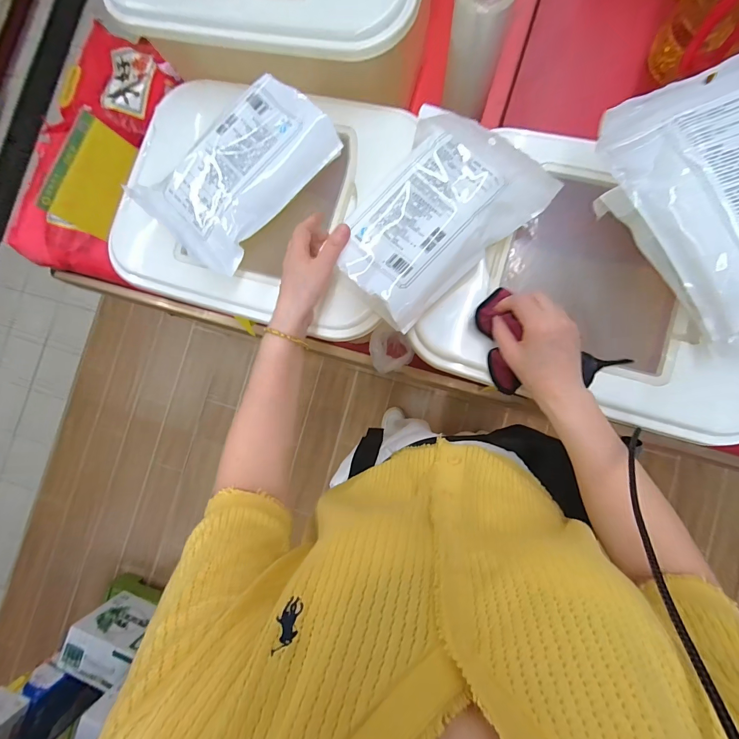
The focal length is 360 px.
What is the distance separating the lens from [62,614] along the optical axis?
58.86 inches

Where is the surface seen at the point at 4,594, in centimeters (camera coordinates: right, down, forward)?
(-157.4, 97.2, 153.5)

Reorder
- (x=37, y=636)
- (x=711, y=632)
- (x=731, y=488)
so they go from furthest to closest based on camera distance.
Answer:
(x=37, y=636), (x=731, y=488), (x=711, y=632)

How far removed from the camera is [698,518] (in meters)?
1.252

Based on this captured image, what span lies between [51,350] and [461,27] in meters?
2.042

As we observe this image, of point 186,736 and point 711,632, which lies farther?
point 711,632

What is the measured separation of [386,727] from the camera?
6.67 inches

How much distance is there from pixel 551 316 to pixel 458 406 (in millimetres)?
1055

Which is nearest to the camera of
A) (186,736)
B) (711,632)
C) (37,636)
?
(186,736)

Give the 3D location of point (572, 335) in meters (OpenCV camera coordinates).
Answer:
(0.214, -0.035, 0.374)

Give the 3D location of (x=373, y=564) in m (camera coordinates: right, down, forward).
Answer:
(0.002, 0.126, 0.229)

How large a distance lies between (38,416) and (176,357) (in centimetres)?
77.9

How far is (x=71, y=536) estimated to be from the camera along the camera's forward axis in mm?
1539

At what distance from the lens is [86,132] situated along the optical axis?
0.613 metres

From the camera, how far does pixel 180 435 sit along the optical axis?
1.553m

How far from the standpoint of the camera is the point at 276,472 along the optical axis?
39.2cm

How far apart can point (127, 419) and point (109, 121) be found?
120.6cm

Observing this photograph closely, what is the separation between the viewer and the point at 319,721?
166 millimetres

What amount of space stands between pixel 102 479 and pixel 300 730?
71.79 inches

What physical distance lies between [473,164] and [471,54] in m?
0.191

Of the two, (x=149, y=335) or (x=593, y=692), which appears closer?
(x=593, y=692)

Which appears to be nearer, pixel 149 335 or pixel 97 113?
pixel 97 113

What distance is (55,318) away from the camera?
1672 mm
